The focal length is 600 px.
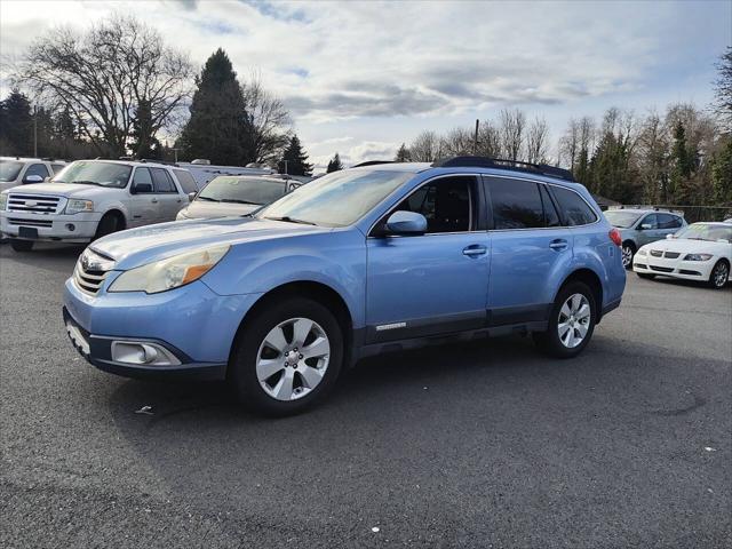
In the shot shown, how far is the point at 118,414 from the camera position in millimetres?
3867

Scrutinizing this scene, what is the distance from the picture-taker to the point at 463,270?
477 cm

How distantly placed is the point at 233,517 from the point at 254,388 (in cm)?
107

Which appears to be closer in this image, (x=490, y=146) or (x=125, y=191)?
(x=125, y=191)

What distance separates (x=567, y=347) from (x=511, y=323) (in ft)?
3.05

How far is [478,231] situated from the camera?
497 centimetres

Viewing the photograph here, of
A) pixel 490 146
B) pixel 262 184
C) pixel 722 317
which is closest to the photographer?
pixel 722 317

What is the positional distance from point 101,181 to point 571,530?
36.7ft

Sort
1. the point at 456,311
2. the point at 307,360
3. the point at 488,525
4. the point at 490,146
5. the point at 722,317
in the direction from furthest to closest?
1. the point at 490,146
2. the point at 722,317
3. the point at 456,311
4. the point at 307,360
5. the point at 488,525

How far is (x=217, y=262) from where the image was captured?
3.68 meters

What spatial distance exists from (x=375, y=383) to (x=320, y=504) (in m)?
1.94

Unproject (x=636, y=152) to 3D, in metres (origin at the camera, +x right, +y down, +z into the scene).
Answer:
(32.36, -14.57, 72.38)

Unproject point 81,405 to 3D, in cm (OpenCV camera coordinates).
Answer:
(-187, 86, 398)

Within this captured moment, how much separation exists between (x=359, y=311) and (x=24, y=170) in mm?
13096

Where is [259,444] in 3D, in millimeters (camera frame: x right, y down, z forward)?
(-631, 1001, 3566)

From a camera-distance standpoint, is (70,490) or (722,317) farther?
(722,317)

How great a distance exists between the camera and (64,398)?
408cm

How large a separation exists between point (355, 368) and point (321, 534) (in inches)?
100.0

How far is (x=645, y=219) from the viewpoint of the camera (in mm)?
17438

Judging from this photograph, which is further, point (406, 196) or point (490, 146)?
point (490, 146)

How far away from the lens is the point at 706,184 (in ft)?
187

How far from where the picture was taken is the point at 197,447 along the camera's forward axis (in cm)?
347

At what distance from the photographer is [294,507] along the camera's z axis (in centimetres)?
291
